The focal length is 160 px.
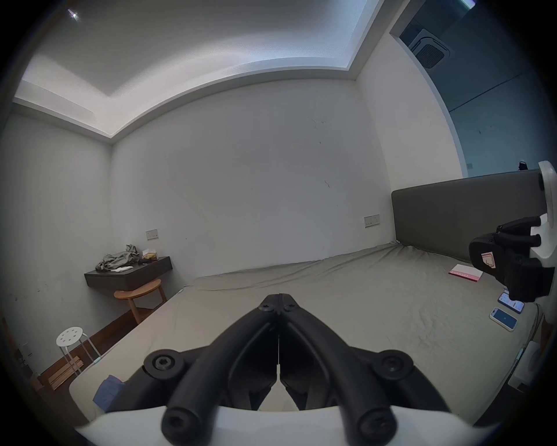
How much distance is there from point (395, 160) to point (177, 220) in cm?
215.1

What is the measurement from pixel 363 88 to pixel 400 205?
1.323 meters

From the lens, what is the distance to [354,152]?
4.492 ft

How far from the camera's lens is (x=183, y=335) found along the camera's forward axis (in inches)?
22.54

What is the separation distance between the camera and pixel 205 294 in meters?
1.030

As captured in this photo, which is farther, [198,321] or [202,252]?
[202,252]

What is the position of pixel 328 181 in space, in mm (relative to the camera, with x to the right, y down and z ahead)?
(441, -374, 1386)

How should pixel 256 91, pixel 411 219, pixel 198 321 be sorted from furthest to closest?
1. pixel 256 91
2. pixel 411 219
3. pixel 198 321

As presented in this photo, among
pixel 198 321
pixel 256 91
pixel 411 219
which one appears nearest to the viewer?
pixel 198 321

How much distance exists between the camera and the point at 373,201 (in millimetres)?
1394

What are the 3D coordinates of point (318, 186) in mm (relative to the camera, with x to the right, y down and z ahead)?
(343, -320, 1389)

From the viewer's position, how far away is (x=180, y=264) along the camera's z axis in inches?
56.18

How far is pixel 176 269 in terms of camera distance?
1.430 m

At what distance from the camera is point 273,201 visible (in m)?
1.395

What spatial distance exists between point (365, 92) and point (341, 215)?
1.414m

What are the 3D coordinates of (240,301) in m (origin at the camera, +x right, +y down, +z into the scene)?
(-0.230, 0.463, 0.894)

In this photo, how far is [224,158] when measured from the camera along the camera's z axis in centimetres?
137.0

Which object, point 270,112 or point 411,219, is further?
point 270,112

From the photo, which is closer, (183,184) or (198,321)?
(198,321)

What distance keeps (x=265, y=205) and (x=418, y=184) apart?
1.326 m

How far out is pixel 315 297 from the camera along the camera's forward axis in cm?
81.4

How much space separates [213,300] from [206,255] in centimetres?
58.0

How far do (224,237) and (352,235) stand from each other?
115.7 centimetres
